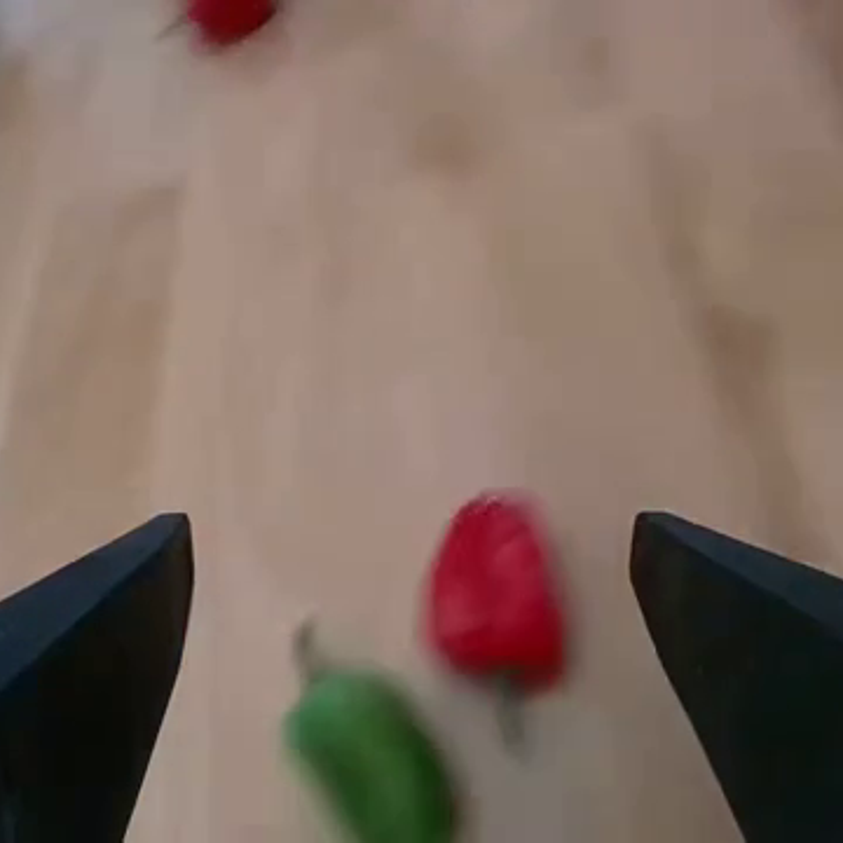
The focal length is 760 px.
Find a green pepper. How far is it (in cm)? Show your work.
Location: (361, 741)
Opposite edges: (307, 777), (412, 712)
Apparent size = √((412 - 307)² + (777 - 712)²) = 123 px
True size ≈ 2.3 cm
Distance from the camera = focal length · true size / apparent size = 760 · 2.3 / 123 = 14.2 cm
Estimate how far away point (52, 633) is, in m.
0.07
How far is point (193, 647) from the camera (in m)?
0.17
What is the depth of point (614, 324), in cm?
18.3
